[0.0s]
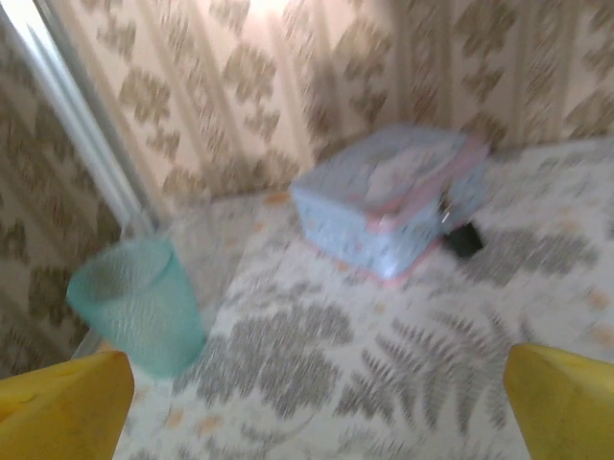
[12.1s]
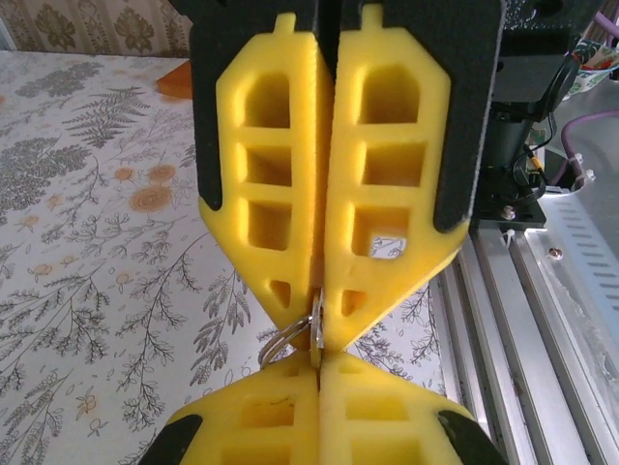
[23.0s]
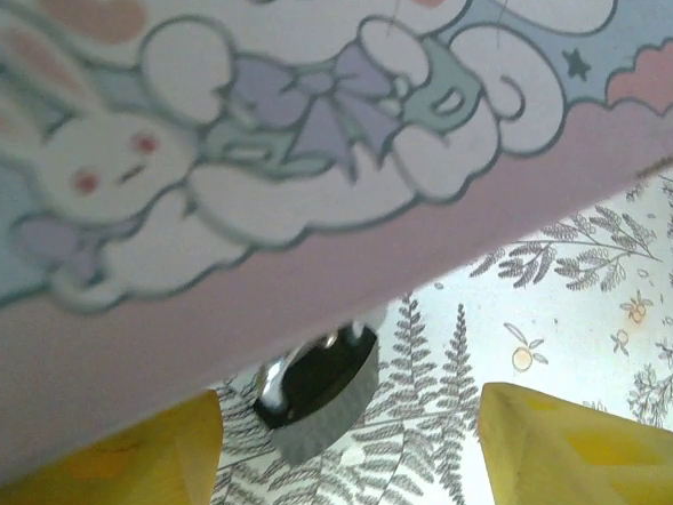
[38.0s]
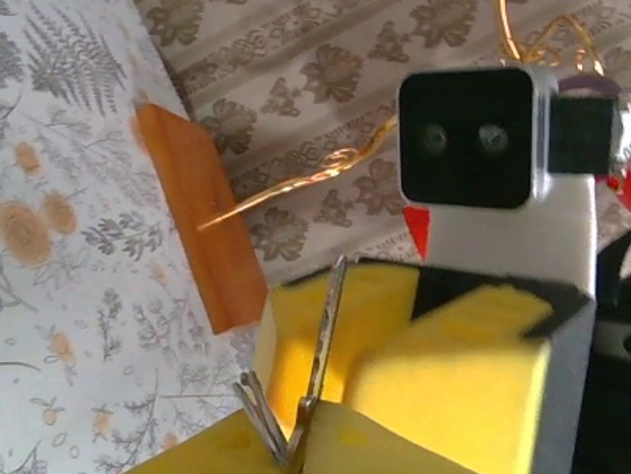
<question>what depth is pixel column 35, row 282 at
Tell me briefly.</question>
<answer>The camera is 12.9 inches from pixel column 35, row 282.</answer>
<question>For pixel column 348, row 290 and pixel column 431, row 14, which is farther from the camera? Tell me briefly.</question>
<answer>Pixel column 431, row 14, by depth.</answer>
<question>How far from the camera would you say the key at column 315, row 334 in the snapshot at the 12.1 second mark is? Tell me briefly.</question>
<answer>Roughly 3.1 inches from the viewpoint.</answer>
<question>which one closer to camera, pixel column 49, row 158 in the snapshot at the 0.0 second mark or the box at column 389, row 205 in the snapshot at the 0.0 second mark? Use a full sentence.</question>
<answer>The box at column 389, row 205 in the snapshot at the 0.0 second mark is the nearer one.</answer>
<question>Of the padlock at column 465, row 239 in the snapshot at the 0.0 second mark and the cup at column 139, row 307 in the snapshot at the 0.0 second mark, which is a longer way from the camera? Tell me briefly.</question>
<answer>The farther one is the padlock.</answer>
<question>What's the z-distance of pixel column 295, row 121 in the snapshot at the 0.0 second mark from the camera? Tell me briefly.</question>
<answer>19.6 inches from the camera.</answer>
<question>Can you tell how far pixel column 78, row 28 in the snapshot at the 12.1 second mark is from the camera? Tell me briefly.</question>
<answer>Depth: 25.4 inches.</answer>
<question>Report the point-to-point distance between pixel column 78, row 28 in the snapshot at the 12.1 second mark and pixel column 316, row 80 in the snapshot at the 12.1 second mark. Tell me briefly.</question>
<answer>That's roughly 30.6 inches.</answer>
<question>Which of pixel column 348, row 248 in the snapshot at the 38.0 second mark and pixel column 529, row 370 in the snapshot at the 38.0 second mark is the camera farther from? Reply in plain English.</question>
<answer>Farther: pixel column 348, row 248 in the snapshot at the 38.0 second mark</answer>
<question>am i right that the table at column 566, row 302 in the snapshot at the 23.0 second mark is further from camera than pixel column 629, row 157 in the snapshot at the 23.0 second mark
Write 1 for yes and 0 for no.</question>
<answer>1</answer>
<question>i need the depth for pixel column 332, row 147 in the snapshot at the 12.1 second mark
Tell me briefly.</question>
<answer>It's roughly 2.8 inches from the lens.</answer>
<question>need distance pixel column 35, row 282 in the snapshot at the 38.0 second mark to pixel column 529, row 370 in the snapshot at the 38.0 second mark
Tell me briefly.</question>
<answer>I get 11.4 inches.</answer>
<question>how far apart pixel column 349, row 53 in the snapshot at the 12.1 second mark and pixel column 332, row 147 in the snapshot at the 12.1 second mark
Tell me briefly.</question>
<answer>About 0.6 inches.</answer>
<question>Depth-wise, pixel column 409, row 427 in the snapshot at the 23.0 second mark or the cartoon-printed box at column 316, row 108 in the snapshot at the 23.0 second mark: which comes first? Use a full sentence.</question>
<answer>The cartoon-printed box at column 316, row 108 in the snapshot at the 23.0 second mark is closer.</answer>
